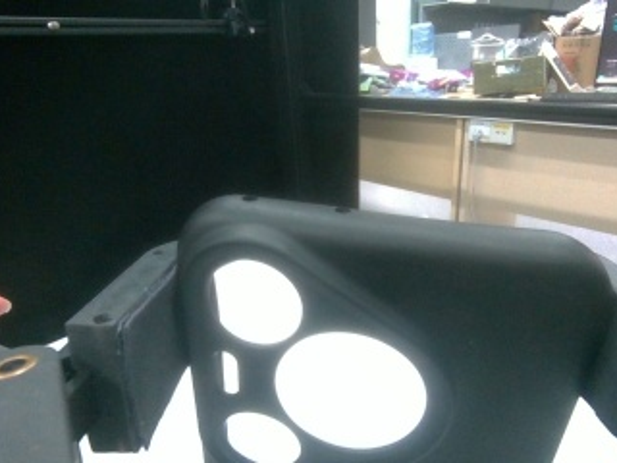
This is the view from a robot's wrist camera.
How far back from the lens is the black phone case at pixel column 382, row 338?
7.7 cm

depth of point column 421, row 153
175.1 cm

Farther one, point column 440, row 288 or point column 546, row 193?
point column 546, row 193

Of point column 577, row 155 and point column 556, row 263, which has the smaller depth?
point column 556, row 263

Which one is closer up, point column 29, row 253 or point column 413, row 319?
point column 413, row 319

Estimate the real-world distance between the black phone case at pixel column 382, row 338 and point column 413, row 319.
0.7 cm

